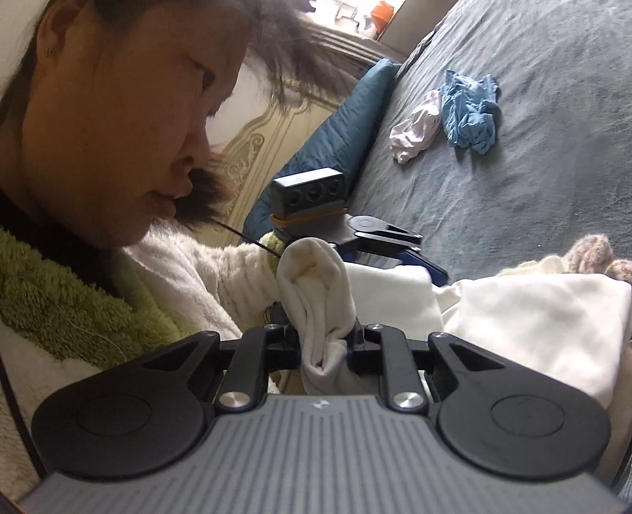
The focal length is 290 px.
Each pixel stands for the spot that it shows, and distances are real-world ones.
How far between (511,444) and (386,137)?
1300 millimetres

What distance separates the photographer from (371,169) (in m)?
1.27

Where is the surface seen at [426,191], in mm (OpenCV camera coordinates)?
(269, -147, 721)

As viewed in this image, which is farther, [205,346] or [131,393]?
[205,346]

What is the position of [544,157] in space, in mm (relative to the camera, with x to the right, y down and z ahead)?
(343, -139, 344)

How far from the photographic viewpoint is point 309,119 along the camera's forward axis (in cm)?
201.7

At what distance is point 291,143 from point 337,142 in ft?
2.10

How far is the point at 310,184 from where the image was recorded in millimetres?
278

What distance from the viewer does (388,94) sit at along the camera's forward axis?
1.43 m

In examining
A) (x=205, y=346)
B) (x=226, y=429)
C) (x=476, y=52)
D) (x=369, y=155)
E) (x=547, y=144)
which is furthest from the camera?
(x=369, y=155)

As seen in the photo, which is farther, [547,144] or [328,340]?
[547,144]

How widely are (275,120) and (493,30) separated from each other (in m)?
1.67

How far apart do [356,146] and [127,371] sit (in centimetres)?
147.2

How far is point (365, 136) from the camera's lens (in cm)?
141.6

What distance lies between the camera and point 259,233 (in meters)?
1.59

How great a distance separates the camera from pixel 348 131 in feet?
4.65

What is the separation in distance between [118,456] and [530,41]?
0.76 meters

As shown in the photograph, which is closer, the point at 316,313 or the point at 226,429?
the point at 226,429

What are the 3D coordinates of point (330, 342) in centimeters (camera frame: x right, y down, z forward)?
(0.3, 3.4, 10.5)

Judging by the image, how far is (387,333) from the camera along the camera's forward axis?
0.314ft

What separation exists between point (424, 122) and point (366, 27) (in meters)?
1.91

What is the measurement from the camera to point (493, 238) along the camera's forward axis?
427 millimetres

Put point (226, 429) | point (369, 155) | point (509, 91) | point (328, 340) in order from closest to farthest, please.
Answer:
point (226, 429), point (328, 340), point (509, 91), point (369, 155)
